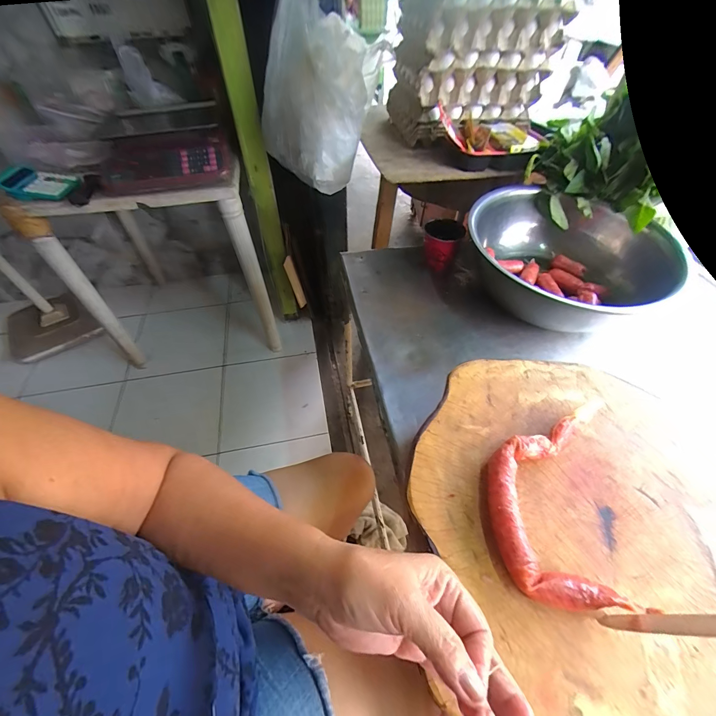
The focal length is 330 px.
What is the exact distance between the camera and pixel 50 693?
0.486 ft

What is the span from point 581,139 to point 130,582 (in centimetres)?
90.6

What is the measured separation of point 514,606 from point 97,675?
0.997 ft

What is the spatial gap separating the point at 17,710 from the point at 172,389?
1359 millimetres

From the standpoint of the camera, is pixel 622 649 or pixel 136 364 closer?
pixel 622 649

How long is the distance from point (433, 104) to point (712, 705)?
988 millimetres

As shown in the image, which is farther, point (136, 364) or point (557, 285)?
point (136, 364)

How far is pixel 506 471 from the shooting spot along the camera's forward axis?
0.342 meters

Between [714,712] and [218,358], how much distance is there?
167.6 cm

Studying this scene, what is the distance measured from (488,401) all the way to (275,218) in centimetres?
104.1

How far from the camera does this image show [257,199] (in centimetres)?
110.6

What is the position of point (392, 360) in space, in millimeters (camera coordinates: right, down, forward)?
(62, 4, 586)

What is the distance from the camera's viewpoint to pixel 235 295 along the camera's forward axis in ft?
5.412

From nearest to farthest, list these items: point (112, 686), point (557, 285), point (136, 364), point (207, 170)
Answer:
point (112, 686) → point (557, 285) → point (207, 170) → point (136, 364)

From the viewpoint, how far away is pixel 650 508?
346 millimetres

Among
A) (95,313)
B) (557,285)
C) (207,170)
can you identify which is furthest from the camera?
(95,313)

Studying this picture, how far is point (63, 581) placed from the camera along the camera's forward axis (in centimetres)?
16.8

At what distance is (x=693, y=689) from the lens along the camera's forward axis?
262 mm

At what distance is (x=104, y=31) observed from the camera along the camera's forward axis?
889mm

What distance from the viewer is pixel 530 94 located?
0.760 metres

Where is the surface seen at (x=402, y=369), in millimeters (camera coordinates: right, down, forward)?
(77, 20, 569)

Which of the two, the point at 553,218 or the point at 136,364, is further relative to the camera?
the point at 136,364

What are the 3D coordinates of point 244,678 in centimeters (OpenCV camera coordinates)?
(-10.9, 30.5, 31.3)
